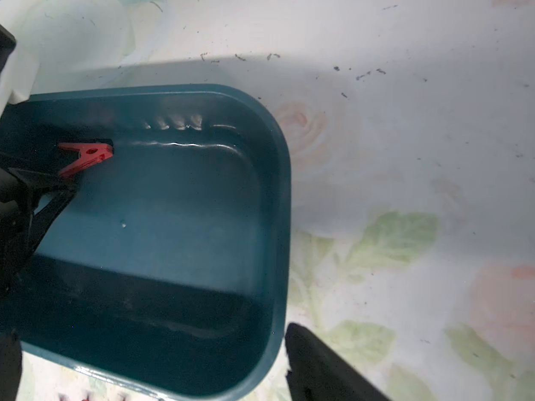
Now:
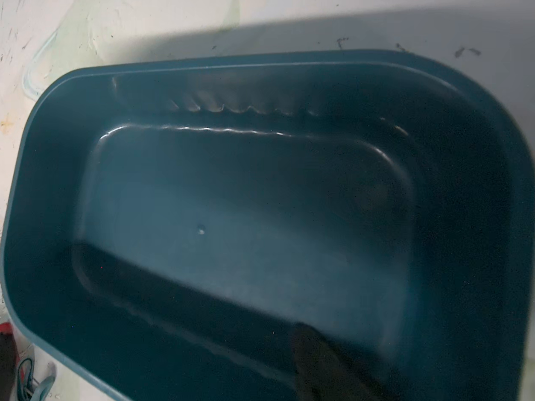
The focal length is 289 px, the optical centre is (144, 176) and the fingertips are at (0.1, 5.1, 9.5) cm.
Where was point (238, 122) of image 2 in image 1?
[143, 136]
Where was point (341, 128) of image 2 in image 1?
[212, 137]
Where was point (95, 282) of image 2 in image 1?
[41, 283]
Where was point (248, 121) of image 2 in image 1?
[150, 135]
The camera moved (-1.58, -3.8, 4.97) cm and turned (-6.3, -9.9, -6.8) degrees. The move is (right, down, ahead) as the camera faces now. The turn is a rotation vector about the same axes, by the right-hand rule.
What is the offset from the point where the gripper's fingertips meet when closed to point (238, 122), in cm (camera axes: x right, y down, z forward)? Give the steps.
In image 1: (143, 136)
Lens distortion: small
Corrected for the turn = (143, 136) rotated by (6.3, 9.9, 6.8) degrees = (201, 105)
Parallax in x = 201 - 238 = -37 px
Pixels from centre = 201 - 144 = 57 px
Depth = (focal length × move right - pixels from centre × move ahead) / parallax = (289 × (-1.58) - 57 × 4.97) / (-37) = (-456.62 - 283.29) / (-37) = -739.91 / (-37) = 20.0 cm
Right of the camera ≈ 6.5 cm
Down from the camera ≈ -3.5 cm
From the fingertips = (right, down, depth) - fingertips = (6.5, -3.5, 20.0) - (0.1, 5.1, 9.5) = (6.4, -8.6, 10.5) cm
Would the fingertips close on that exact spot? no
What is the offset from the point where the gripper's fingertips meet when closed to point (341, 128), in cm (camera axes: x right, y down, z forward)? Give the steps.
In image 1: (212, 137)
Lens distortion: small
Corrected for the turn = (212, 137) rotated by (6.3, 9.9, 6.8) degrees = (276, 113)
Parallax in x = 276 - 341 = -65 px
Pixels from centre = 276 - 144 = 132 px
Depth = (focal length × move right - pixels from centre × move ahead) / parallax = (289 × (-1.58) - 132 × 4.97) / (-65) = (-456.62 - 656.04) / (-65) = -1112.66 / (-65) = 17.1 cm
Right of the camera = (x - centre x) × depth / focal length = (341 - 144) × 17.1 / 289 = 11.7 cm
Down from the camera = (y - centre y) × depth / focal length = (128 - 176) × 17.1 / 289 = -2.8 cm
From the fingertips = (right, down, depth) - fingertips = (11.7, -2.8, 17.1) - (0.1, 5.1, 9.5) = (11.6, -7.9, 7.6) cm
Would the fingertips close on that exact spot? no
